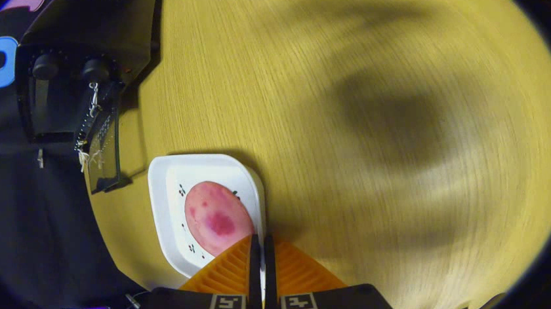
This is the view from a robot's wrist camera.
1. So is the surface at (x=309, y=6) further from the camera than 27 cm, would you say?
1) Yes 2) No
2) No
2. Who is nearer to the camera, the surface at (x=426, y=186) or the surface at (x=272, y=167)?
1) the surface at (x=272, y=167) 2) the surface at (x=426, y=186)
2) the surface at (x=426, y=186)
3. Based on this photo, what's the distance between the surface at (x=272, y=167) and the surface at (x=426, y=186)?
1) 6.2 cm 2) 10.6 cm 3) 18.2 cm 4) 3.6 cm
2) 10.6 cm
4. Estimate depth: the surface at (x=170, y=232).
1) 21.0 cm 2) 13.9 cm
1) 21.0 cm
